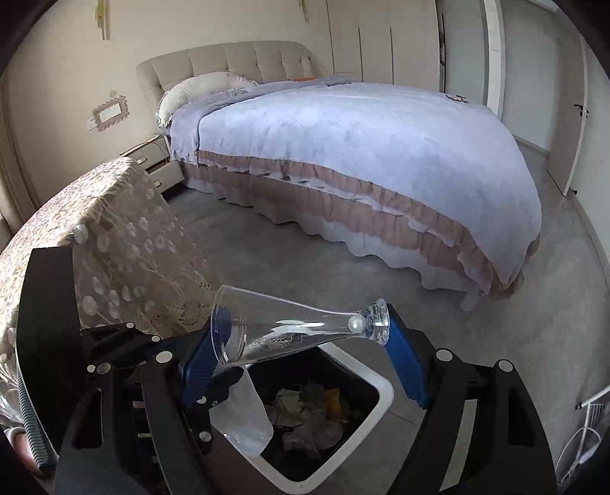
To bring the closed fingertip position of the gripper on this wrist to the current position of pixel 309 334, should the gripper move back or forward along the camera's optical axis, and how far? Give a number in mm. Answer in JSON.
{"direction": "back", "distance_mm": 22}

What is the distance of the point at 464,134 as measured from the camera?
43.5 cm

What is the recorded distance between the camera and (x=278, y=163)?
2.551ft

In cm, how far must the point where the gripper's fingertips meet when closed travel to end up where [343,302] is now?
60.6

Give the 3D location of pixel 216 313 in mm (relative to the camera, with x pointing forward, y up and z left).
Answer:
(105, -31, 43)

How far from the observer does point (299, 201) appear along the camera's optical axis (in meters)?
0.853

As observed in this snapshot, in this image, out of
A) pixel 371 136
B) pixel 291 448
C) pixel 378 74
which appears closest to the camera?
pixel 291 448

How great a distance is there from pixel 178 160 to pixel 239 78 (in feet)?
2.864

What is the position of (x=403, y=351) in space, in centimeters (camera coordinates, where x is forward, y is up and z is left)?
(8.2, -4.1, -3.9)

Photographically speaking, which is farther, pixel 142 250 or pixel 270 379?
pixel 270 379

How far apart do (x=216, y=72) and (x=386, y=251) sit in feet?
5.886

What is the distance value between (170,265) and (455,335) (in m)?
0.746

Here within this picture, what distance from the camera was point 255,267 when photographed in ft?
2.833

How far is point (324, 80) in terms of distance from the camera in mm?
1666

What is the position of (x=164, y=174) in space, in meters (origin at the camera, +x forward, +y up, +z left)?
(1.240, 0.484, 0.891)

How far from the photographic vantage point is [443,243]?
0.545m

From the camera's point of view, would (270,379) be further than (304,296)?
No

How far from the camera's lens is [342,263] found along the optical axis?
828 mm

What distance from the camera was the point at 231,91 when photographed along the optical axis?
4.415ft

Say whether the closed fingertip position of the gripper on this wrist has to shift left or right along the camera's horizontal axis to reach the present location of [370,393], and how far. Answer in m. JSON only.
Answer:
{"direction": "right", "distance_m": 0.097}

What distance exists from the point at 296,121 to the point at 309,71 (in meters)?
2.210

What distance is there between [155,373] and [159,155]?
161.7cm

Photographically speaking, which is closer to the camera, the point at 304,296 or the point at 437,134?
the point at 437,134

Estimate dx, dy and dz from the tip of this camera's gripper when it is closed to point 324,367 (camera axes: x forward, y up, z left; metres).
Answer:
(0.256, -0.175, -0.035)

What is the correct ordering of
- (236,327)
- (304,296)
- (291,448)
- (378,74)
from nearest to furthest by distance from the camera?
(236,327) → (291,448) → (304,296) → (378,74)

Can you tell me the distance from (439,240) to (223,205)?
3.562ft

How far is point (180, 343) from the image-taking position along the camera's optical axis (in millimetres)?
81
